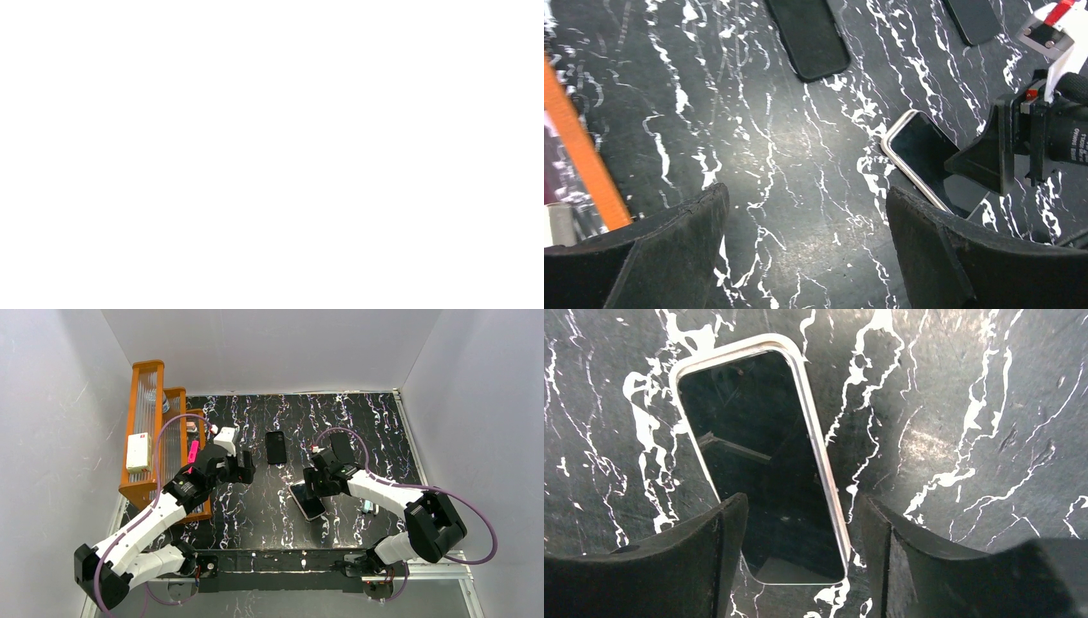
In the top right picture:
What is the lateral distance, with direction, from the gripper tips to the phone at (x=922, y=151)? I need it in inches.
right 5.9 inches

How far in front of the end effector tip, along its axis, is the phone at (x=922, y=151)? I need it in inches.
6.2 inches

